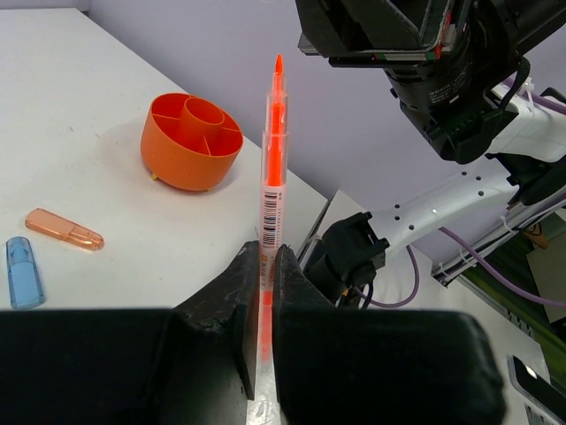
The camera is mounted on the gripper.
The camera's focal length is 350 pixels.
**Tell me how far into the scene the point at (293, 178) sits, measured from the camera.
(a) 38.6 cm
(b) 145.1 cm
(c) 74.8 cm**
c

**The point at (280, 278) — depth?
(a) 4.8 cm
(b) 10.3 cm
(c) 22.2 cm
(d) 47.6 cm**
b

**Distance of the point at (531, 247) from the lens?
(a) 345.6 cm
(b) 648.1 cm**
a

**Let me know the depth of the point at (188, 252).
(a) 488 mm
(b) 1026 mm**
a

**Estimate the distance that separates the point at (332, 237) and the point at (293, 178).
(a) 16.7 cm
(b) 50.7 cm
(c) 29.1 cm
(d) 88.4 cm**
c

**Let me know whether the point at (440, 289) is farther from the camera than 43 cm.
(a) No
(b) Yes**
b

